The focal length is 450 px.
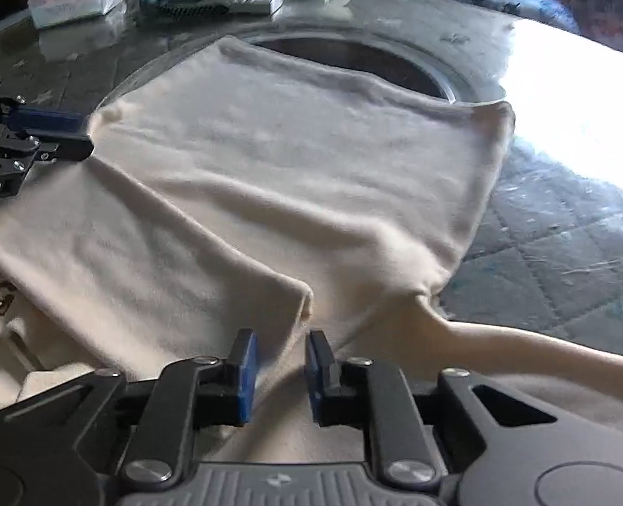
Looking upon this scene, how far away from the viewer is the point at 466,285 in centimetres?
21.1

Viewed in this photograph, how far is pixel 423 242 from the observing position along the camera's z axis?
0.726 ft

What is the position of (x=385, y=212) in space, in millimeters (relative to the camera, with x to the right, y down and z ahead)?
(40, -22, 238)

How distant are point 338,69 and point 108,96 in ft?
0.67

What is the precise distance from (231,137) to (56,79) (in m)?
0.25

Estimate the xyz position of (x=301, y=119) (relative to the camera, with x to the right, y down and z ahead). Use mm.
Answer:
(-6, -95, 309)

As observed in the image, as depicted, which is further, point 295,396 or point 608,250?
point 608,250

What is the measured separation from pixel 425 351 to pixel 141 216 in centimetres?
16.1

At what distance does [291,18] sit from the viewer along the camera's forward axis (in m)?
0.46

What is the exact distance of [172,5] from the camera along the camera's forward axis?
0.46m

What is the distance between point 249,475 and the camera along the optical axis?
5.6 centimetres

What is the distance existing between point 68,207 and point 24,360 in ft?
0.34

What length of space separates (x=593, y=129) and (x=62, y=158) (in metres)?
0.41

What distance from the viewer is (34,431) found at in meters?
0.06

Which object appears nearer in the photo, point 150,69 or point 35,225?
point 35,225

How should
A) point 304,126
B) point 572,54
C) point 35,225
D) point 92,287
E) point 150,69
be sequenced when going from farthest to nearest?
point 572,54
point 150,69
point 304,126
point 35,225
point 92,287

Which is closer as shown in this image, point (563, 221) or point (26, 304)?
point (26, 304)

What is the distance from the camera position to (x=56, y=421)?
73mm

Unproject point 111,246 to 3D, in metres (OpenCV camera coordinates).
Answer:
(-0.104, -0.003, 0.216)

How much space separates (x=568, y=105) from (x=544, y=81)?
48 mm

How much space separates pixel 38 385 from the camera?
0.14 meters

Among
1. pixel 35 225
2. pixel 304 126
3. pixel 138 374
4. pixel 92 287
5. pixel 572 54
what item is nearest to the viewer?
pixel 138 374

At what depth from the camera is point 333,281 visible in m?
0.20
